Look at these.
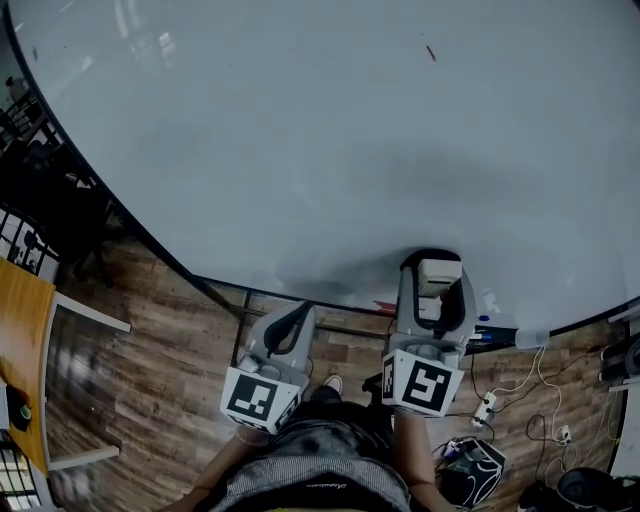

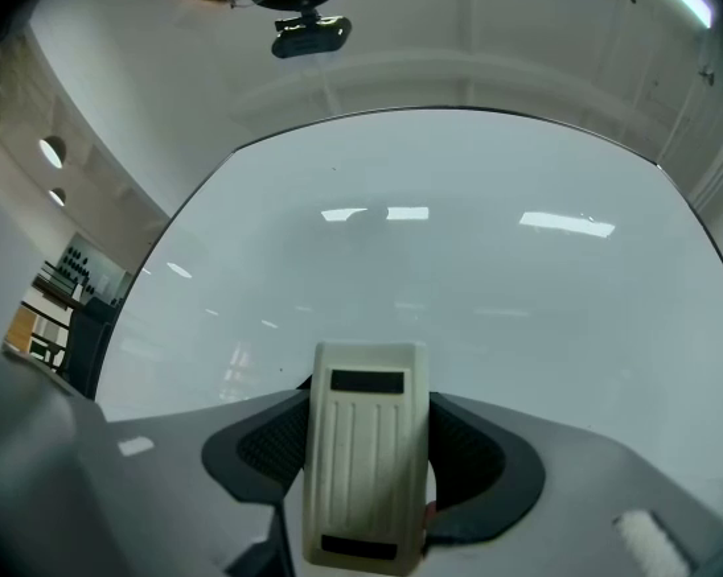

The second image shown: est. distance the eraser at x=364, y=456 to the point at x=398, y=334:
76 mm
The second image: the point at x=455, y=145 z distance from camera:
230 mm
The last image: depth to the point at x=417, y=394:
85 mm
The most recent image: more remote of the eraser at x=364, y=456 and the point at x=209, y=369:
The point at x=209, y=369
